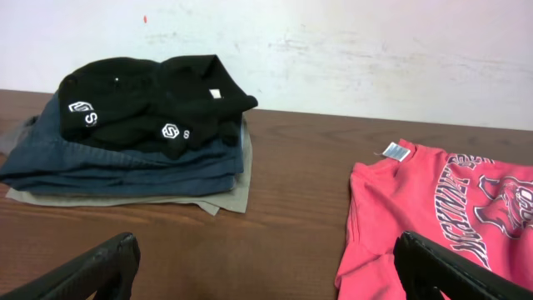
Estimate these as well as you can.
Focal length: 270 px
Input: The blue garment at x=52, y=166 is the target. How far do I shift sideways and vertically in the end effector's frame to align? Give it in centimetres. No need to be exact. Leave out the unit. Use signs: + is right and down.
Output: (-23, 7)
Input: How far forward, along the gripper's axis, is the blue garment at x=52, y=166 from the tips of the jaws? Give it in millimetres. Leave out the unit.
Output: 175
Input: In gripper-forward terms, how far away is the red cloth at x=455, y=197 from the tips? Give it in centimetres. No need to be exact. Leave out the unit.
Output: 25
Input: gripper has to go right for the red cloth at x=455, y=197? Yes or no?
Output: yes
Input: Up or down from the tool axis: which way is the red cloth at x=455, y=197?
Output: down
